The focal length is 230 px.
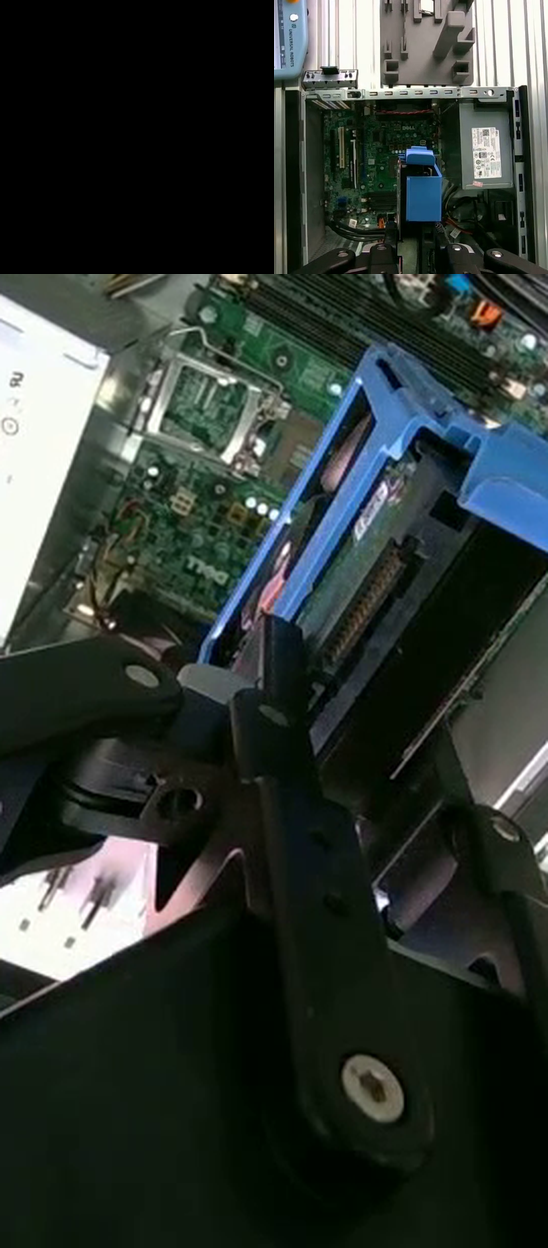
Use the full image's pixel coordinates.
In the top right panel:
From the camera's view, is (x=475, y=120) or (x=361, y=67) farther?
(x=361, y=67)

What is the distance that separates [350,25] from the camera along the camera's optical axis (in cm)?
50.5

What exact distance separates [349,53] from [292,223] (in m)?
0.365

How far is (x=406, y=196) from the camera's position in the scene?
13.1 centimetres

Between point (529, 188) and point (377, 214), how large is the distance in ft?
0.947

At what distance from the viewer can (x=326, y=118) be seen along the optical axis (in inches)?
18.61

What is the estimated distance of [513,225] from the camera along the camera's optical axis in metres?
0.353

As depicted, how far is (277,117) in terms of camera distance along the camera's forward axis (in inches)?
19.03

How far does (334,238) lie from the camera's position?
1.448 ft

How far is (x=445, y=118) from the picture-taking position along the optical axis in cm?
43.9

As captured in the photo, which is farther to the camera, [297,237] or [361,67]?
[361,67]

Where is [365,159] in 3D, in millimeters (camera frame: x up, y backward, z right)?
(-48, -474, -96)

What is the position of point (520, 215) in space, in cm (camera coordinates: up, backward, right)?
(-11.7, -33.6, 16.2)

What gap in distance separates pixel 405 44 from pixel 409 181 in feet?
1.395

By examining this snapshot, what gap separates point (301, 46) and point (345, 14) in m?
0.128

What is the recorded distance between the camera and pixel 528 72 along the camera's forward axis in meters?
0.527

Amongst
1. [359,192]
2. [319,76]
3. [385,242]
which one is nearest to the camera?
[385,242]
